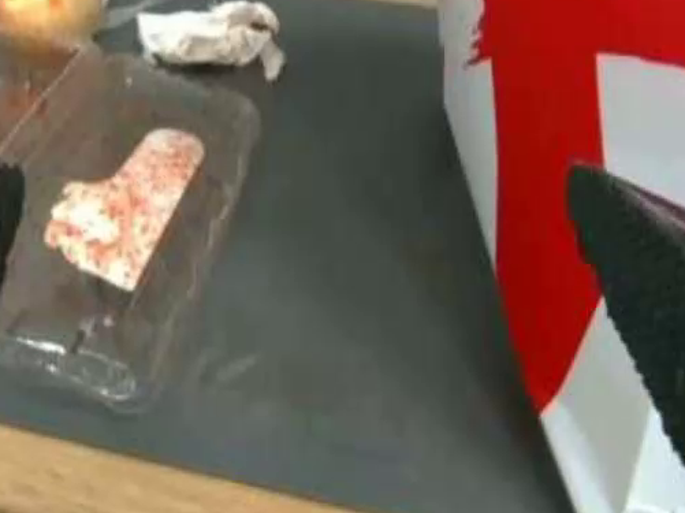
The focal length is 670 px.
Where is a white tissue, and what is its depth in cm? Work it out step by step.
Location: (234, 32)
Endpoints: (138, 21), (277, 44)
Size in the image = √((277 − 138)² + (44 − 21)²) = 141 px
Actual size ≈ 10.3 cm
Depth = focal length × actual size ÷ size in the image = 670 × 10.3 ÷ 141 = 48.9 cm
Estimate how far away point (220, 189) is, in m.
0.37
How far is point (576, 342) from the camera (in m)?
0.22
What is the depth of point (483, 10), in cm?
24.1
